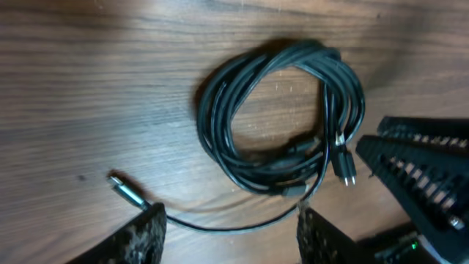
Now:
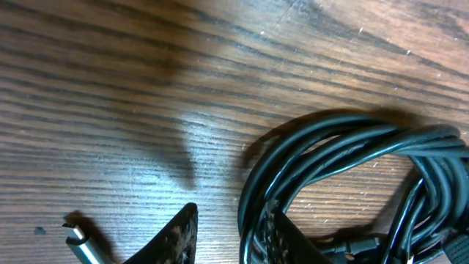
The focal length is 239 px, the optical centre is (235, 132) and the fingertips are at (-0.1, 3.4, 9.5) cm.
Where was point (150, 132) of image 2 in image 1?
[133, 97]
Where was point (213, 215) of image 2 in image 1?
[191, 146]
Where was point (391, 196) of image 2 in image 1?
[314, 109]
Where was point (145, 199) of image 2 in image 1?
[143, 143]
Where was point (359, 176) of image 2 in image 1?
[283, 99]
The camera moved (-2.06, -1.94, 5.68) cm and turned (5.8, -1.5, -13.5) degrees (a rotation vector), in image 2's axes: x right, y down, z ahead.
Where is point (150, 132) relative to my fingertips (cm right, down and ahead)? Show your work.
Match in image 1: (133, 97)
Lens distortion: small
Corrected for the turn = (133, 97) rotated by (-5.8, 1.5, 13.5) degrees = (150, 100)
Disparity in y = 100 − 132 = -32 px
Pixels from centre = 100 − 132 = -32 px
Depth = (focal length × move down − pixels from centre × move ahead) ÷ disparity = (239 × (-1.94) − (-32) × 5.68) ÷ (-32) = (-463.66 − (-181.76)) ÷ (-32) = -281.9 ÷ (-32) = 8.8 cm
Right of the camera = (x − centre x) × depth ÷ focal length = (150 − 235) × 8.8 ÷ 239 = -3.1 cm
Down from the camera = (y − centre y) × depth ÷ focal length = (132 − 132) × 8.8 ÷ 239 = 0.0 cm
Offset = (right, down, depth) − fingertips = (-3.1, 0.0, 8.8) − (-0.1, 3.4, 9.5) = (-3.0, -3.4, -0.7) cm
Would closing now pinch that exact spot? no
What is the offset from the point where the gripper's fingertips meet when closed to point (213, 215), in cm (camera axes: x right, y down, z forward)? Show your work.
Match in image 1: (191, 146)
Lens distortion: small
Corrected for the turn = (191, 146) rotated by (-5.8, 1.5, 13.5) degrees = (192, 160)
Disparity in y = 160 − 215 = -55 px
Pixels from centre = 160 − 132 = 28 px
Depth = (focal length × move down − pixels from centre × move ahead) ÷ disparity = (239 × (-1.94) − 28 × 5.68) ÷ (-55) = (-463.66 − 159.04) ÷ (-55) = -622.7 ÷ (-55) = 11.3 cm
Right of the camera = (x − centre x) × depth ÷ focal length = (213 − 235) × 11.3 ÷ 239 = -1.0 cm
Down from the camera = (y − centre y) × depth ÷ focal length = (215 − 132) × 11.3 ÷ 239 = 3.9 cm
Offset = (right, down, depth) − fingertips = (-1.0, 3.9, 11.3) − (-0.1, 3.4, 9.5) = (-0.9, 0.5, 1.8) cm
Would closing now pinch that exact spot? maybe
